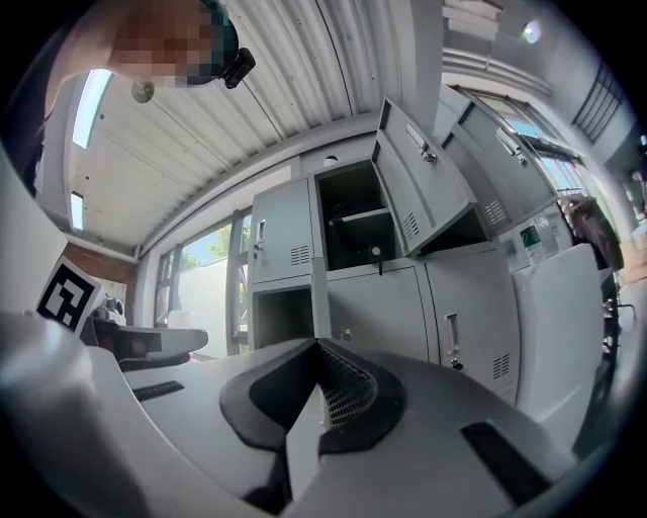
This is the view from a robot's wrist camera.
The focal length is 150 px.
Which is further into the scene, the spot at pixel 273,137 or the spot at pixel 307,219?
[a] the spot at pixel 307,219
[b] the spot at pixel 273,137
b
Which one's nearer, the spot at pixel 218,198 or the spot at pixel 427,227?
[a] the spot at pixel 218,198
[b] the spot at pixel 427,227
b
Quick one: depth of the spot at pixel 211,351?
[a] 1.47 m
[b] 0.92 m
a
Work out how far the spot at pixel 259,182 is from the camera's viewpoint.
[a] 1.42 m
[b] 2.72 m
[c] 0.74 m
a
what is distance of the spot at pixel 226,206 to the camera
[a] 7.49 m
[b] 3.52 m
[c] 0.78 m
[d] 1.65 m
d
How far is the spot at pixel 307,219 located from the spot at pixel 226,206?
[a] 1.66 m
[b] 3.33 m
a
